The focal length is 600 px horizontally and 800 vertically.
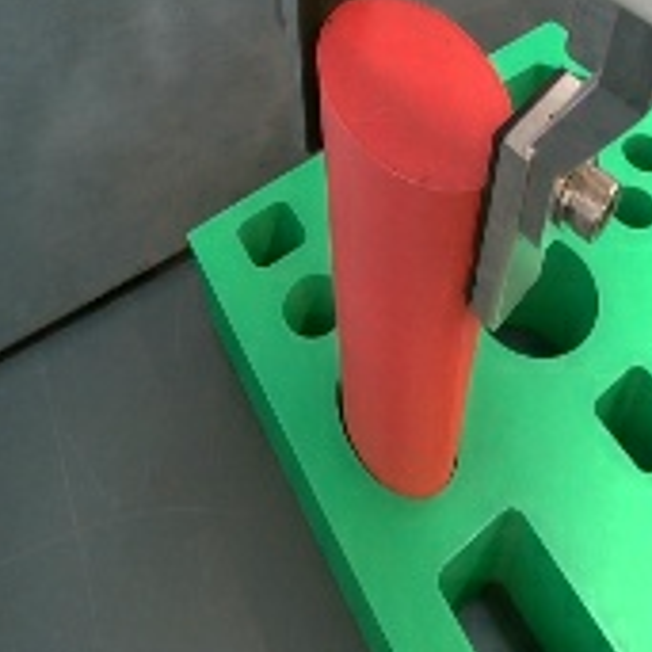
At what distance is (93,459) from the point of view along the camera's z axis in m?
0.286

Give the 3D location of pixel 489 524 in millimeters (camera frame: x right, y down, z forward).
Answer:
(56, 50, 199)

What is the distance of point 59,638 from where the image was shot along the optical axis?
0.247 meters

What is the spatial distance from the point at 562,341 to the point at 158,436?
0.196m

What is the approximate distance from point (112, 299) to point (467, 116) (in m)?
0.258

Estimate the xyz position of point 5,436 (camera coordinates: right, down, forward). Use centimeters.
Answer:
(-15.3, 4.0, 29.7)

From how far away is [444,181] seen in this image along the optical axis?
0.382ft

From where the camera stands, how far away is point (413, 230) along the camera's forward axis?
125 mm

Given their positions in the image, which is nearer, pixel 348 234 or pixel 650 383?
pixel 348 234

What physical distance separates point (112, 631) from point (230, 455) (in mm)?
71

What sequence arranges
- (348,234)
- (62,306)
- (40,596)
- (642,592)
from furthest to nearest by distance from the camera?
(62,306) > (40,596) > (642,592) > (348,234)

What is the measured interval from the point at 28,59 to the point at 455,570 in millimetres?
273

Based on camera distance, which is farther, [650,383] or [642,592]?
[650,383]

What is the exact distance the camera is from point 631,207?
0.278 metres

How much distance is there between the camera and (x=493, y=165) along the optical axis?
11.6cm

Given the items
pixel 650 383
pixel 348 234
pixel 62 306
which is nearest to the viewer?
pixel 348 234

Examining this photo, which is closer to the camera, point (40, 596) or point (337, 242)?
point (337, 242)

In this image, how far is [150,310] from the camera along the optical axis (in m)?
0.327

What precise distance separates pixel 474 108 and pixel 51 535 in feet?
0.764

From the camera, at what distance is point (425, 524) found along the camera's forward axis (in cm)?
20.1

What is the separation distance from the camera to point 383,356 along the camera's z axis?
0.157 metres

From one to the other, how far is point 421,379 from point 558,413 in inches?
3.28

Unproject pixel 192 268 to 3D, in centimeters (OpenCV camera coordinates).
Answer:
(-7.4, -2.4, 34.0)
